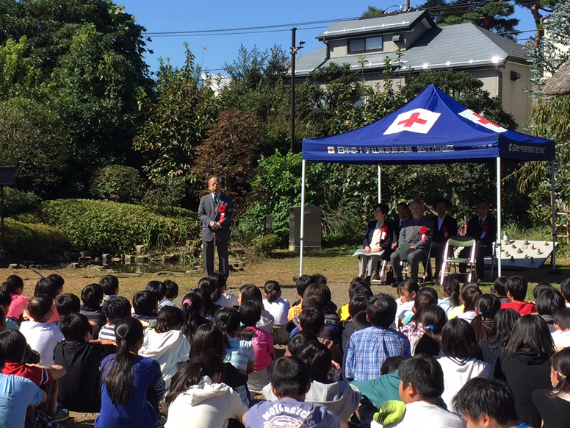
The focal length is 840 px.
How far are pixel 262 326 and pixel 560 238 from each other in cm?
1438

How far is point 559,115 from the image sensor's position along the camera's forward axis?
59.8ft

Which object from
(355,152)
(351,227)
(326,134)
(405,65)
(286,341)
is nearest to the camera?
(286,341)

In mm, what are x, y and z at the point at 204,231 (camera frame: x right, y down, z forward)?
(-1226, 262, 12735)

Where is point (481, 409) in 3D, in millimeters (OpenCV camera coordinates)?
(829, 831, 3676)

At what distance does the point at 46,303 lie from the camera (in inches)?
252

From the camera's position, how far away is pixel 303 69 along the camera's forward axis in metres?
40.8

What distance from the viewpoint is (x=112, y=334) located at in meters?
6.77

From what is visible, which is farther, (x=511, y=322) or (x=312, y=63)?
(x=312, y=63)

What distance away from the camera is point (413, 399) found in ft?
14.1

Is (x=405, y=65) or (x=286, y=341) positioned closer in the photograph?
(x=286, y=341)

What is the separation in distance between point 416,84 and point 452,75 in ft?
11.4

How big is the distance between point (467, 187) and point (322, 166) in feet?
11.2

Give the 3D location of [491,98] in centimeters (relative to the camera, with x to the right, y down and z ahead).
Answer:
(641, -360, 2737)

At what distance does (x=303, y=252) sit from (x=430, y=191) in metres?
4.44

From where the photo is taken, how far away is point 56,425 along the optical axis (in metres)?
5.73

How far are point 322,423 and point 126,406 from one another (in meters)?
1.75

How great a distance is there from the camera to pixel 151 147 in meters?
21.6

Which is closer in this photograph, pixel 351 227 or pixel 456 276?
pixel 456 276

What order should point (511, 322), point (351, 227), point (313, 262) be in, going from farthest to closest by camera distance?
1. point (351, 227)
2. point (313, 262)
3. point (511, 322)

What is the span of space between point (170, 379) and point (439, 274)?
8805 mm

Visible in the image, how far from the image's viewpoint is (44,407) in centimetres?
583

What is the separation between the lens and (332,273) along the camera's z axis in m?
14.7
